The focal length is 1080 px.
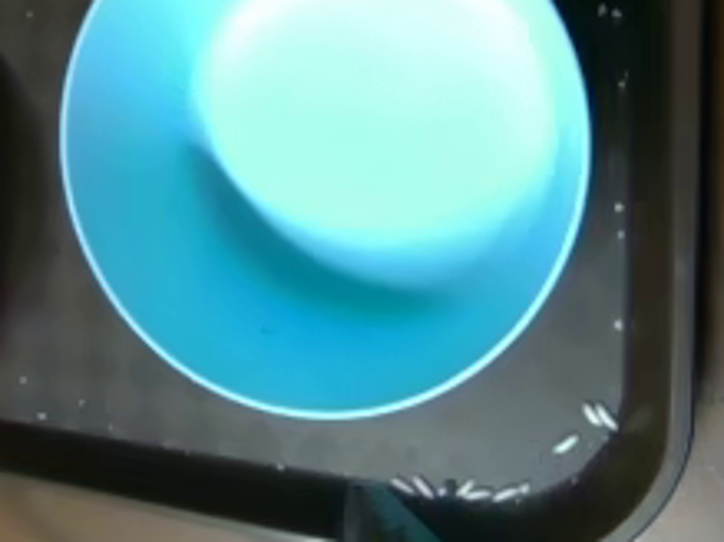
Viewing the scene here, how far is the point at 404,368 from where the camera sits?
25.4 cm

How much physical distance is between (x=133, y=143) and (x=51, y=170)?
57mm

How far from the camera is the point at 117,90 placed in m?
0.256

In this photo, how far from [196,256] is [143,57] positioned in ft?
0.173

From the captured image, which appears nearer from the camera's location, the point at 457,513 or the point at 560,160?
the point at 560,160

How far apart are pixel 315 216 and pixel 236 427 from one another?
6.6 centimetres

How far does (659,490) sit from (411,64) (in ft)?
0.359

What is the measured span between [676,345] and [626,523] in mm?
42

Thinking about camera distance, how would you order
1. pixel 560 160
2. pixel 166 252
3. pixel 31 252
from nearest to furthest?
pixel 560 160 < pixel 166 252 < pixel 31 252

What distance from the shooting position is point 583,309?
0.268 meters

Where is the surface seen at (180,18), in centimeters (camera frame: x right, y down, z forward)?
(-4.4, -6.2, 25.9)

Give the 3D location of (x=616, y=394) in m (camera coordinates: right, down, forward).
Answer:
(0.055, 0.028, 0.269)

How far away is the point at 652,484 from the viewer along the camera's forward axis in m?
0.262

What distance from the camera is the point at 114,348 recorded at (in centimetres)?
31.2

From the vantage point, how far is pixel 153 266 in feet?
0.874

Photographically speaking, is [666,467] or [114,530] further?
[114,530]

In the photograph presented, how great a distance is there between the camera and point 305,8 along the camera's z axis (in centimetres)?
26.7

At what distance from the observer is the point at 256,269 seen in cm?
28.1

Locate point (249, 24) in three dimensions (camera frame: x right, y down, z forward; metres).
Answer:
(-0.028, -0.062, 0.269)

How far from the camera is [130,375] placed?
311mm

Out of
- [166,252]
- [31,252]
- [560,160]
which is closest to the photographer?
[560,160]

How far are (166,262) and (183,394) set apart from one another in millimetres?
53

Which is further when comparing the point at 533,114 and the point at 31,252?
the point at 31,252
